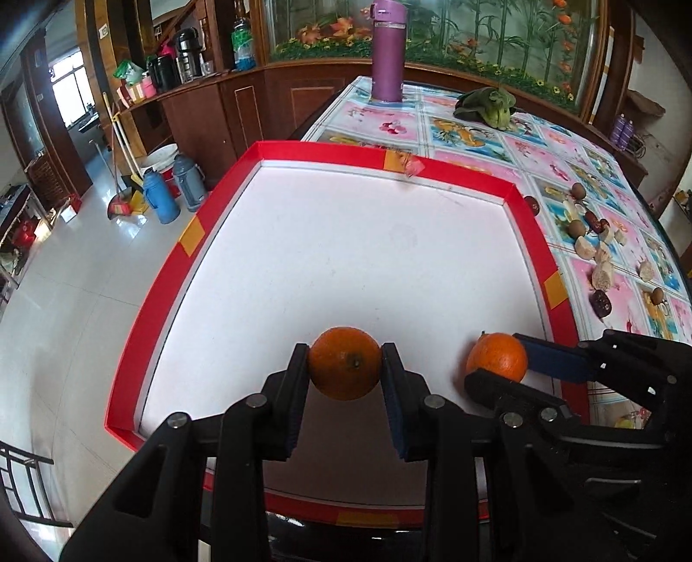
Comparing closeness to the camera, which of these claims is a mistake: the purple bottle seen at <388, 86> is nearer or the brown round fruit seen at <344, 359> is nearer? the purple bottle is nearer
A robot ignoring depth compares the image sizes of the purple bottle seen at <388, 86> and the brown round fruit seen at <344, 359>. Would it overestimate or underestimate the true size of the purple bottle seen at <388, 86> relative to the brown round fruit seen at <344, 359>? underestimate
